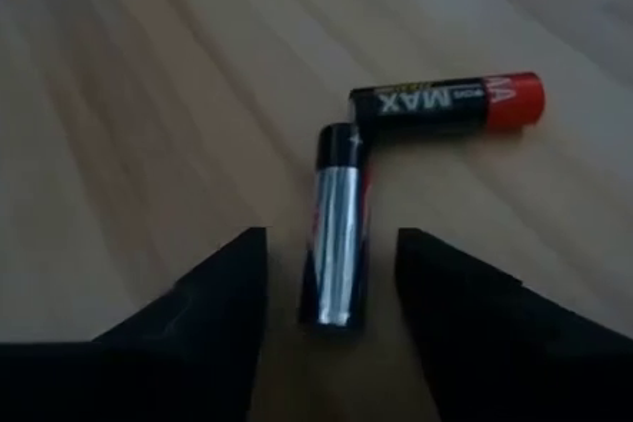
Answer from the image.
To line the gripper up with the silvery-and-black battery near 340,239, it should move 0.1 centimeters right and 0.6 centimeters up.
